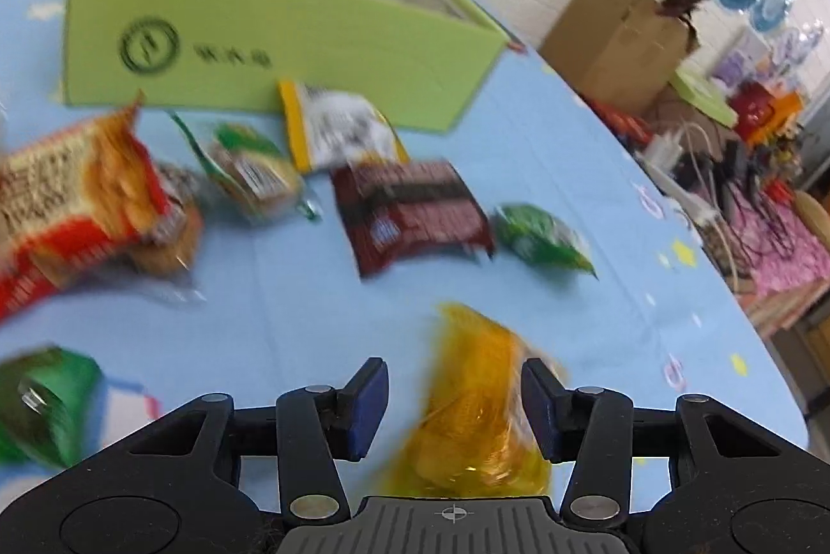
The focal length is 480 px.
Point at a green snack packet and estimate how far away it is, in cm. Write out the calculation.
Pixel: (526, 229)
Edges: (496, 211), (594, 273)
Size in the image = sqrt((594 - 496)^2 + (273 - 211)^2) = 116 px
True size ≈ 7.1 cm
Depth = focal length * true size / size in the image = 480 * 7.1 / 116 = 29.4 cm
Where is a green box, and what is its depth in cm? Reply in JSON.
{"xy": [299, 4], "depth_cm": 22.7}
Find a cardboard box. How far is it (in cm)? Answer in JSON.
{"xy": [611, 48], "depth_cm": 84.7}
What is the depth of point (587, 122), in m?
0.558
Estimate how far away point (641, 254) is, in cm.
40.1
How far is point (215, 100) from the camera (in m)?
0.249
